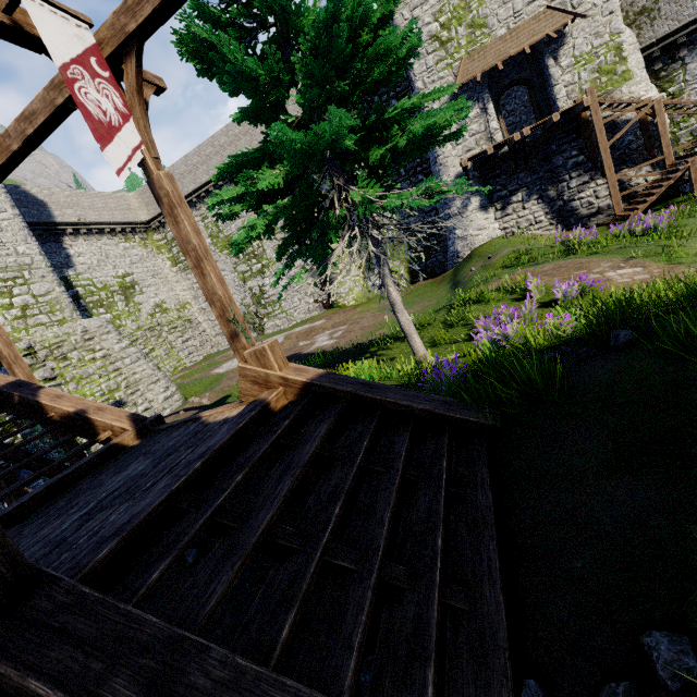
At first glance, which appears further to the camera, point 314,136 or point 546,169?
point 546,169

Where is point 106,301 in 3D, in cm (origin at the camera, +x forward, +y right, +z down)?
(2636, -1833, -358)

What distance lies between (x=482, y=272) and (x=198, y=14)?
12.7 meters

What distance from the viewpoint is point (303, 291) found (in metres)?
29.7

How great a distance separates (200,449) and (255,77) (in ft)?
21.3

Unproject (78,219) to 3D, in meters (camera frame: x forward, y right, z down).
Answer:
(25.84, -19.99, -9.57)

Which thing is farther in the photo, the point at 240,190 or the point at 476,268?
the point at 476,268

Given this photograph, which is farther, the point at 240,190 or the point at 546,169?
the point at 546,169

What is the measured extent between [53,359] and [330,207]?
13971mm

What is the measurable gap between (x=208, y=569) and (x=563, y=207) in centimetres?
2409

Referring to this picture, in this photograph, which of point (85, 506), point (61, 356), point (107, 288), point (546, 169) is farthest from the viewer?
point (107, 288)

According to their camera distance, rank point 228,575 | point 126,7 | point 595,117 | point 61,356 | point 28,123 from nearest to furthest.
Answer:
point 228,575 < point 126,7 < point 28,123 < point 61,356 < point 595,117

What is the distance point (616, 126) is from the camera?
18.1 m

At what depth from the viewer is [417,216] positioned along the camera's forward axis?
82.4 ft

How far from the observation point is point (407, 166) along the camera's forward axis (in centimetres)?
2423

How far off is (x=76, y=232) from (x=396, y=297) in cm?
2911

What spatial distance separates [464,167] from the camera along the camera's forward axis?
19.1 metres

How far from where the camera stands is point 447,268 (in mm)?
25719

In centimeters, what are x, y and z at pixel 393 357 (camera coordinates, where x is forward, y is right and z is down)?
(1010, 131, 27)

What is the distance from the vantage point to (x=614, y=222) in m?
17.7

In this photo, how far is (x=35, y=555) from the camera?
2770 mm

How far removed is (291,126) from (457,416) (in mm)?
6965

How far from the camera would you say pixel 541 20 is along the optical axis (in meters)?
17.4
